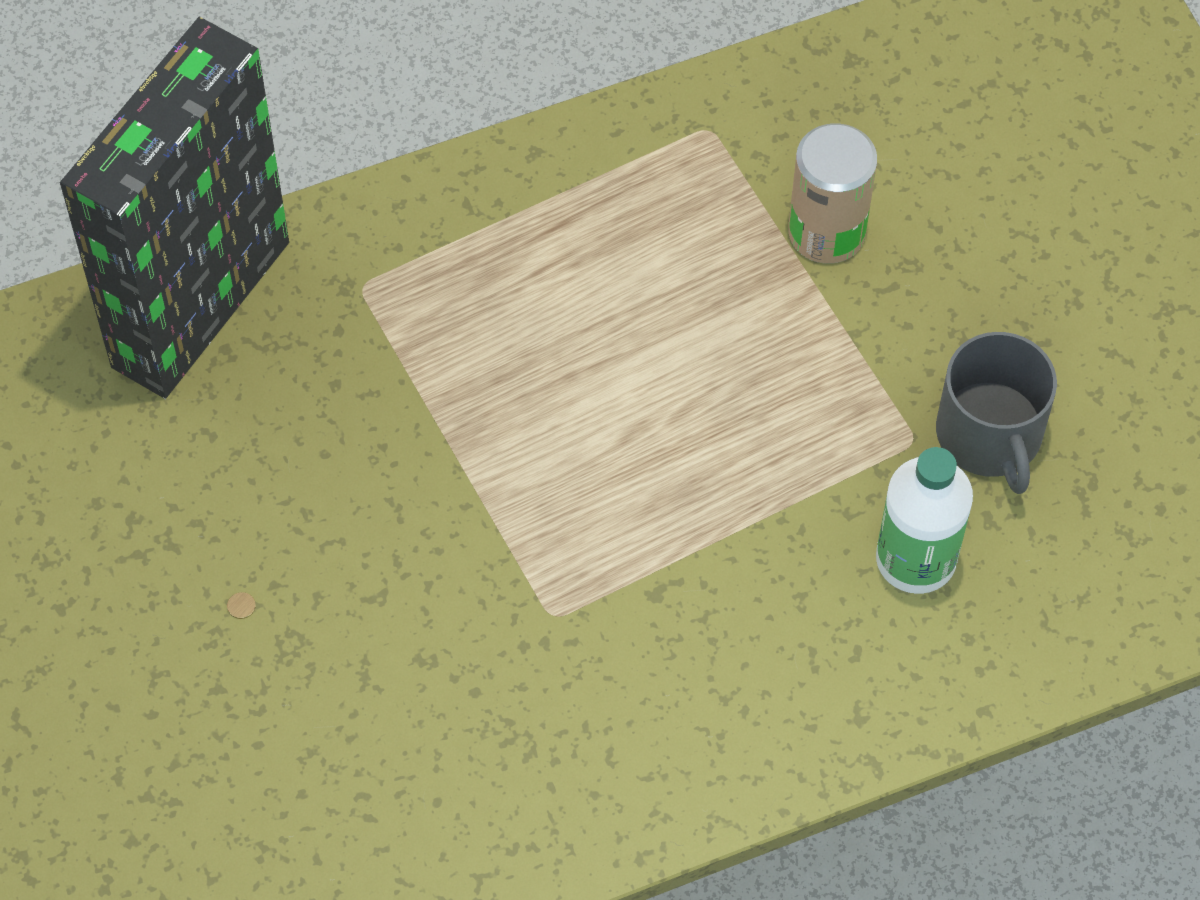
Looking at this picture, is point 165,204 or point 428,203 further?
point 428,203

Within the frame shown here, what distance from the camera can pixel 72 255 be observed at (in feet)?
11.44

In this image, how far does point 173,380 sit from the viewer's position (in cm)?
256.1

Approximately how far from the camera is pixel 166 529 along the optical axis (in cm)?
251.2

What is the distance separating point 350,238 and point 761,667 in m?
0.52

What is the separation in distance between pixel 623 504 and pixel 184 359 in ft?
1.25

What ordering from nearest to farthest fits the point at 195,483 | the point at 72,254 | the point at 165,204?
the point at 165,204 → the point at 195,483 → the point at 72,254

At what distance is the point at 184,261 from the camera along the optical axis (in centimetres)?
246.0

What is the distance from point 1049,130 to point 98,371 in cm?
84.0

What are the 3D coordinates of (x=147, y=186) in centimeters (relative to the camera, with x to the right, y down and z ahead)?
(-33.9, -19.7, 232.9)

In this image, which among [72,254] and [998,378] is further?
[72,254]

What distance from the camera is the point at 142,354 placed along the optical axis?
251.4 cm

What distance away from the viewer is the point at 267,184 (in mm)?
2531

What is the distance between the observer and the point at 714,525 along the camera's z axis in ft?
8.26

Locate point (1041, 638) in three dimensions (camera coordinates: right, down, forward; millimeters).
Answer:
(351, 150, 2472)

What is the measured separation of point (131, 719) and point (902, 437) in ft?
2.18

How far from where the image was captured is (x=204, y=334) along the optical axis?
101.22 inches

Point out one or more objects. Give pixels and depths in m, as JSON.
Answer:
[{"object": "coin", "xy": [241, 605], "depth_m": 2.479}, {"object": "box", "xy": [179, 206], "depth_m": 2.399}]
